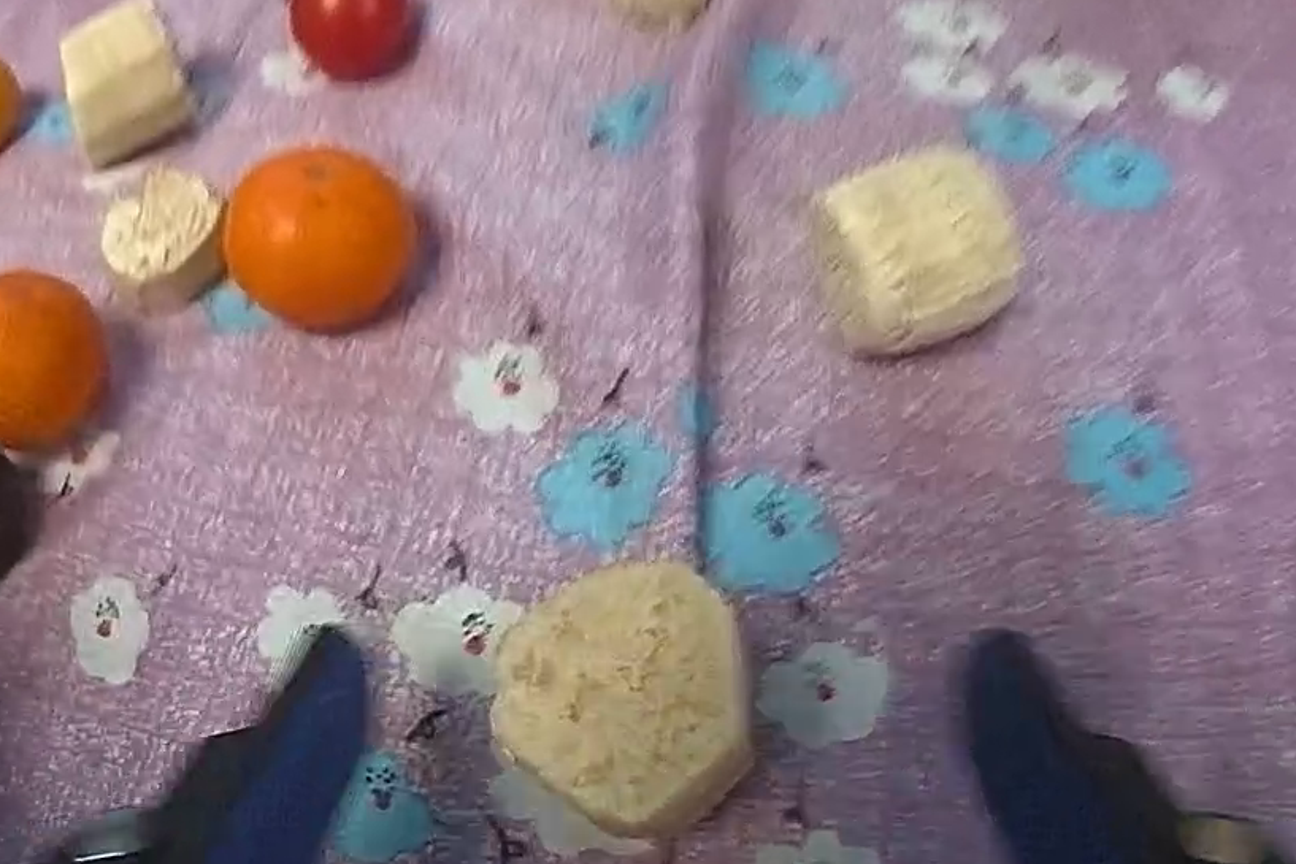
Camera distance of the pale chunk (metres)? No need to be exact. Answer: 0.11
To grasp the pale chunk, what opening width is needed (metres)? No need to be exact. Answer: 0.03
